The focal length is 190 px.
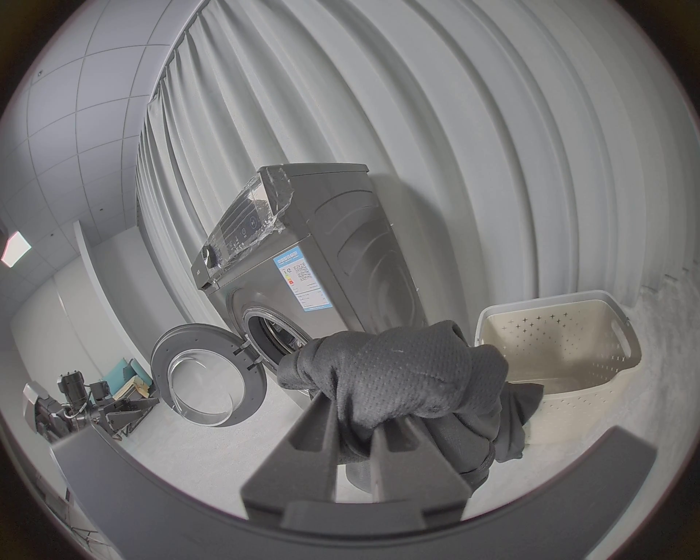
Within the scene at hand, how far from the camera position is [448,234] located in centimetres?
58.8

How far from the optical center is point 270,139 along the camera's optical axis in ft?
2.432

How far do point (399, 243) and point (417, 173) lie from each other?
0.840 ft

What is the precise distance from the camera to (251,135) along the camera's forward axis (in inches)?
28.10

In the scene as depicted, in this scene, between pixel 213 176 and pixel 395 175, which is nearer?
pixel 395 175

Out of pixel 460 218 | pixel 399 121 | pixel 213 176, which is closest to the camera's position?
pixel 399 121

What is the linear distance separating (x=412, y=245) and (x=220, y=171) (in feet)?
3.858

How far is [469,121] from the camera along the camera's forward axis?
42.2 cm

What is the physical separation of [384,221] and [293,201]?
13.62 inches

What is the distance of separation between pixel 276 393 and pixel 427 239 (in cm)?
119.5

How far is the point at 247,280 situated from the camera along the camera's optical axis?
15.08 inches

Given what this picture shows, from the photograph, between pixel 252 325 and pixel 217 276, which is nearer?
pixel 217 276

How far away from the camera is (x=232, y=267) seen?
1.269ft

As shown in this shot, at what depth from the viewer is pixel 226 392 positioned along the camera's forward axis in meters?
0.570

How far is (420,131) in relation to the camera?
488mm

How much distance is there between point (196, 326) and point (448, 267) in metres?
0.932

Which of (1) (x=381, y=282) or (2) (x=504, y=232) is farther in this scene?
(2) (x=504, y=232)

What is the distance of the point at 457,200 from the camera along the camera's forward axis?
56.8 centimetres

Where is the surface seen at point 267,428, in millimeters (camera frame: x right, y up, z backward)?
(-437, -800, -793)

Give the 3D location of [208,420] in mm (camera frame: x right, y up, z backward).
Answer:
(-546, -548, -515)

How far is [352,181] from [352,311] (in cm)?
32.3

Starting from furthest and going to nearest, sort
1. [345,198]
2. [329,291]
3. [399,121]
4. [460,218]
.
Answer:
[460,218] → [399,121] → [345,198] → [329,291]

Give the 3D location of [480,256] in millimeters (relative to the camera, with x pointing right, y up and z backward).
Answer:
(505, 88, -641)
